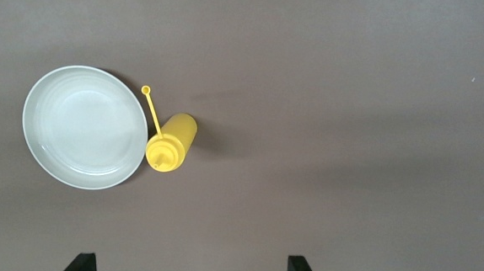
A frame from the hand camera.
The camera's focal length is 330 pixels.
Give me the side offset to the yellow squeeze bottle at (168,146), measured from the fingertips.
0.043 m to the left

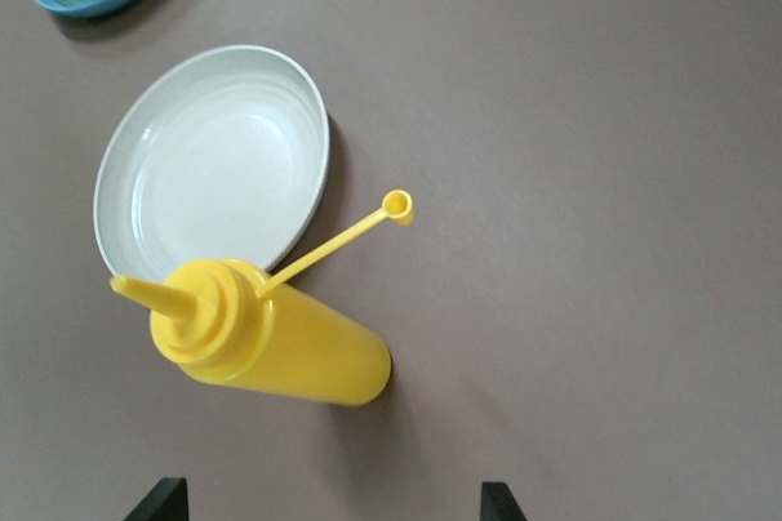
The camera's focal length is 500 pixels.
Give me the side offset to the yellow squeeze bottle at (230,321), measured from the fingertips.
0.036 m to the left

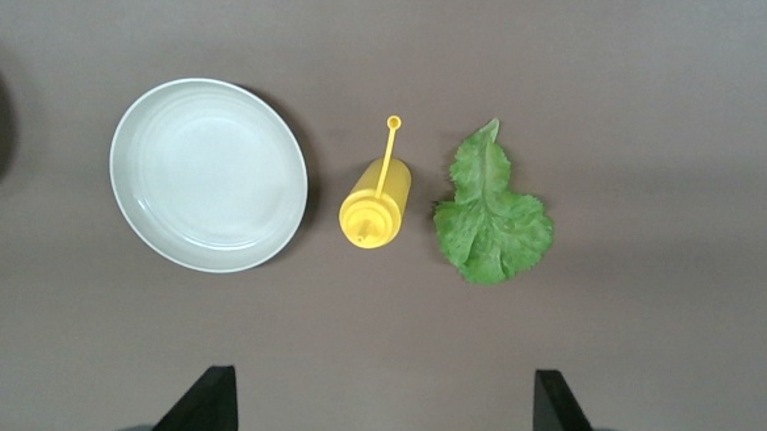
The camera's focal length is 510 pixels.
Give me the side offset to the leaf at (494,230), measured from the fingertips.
0.087 m to the right

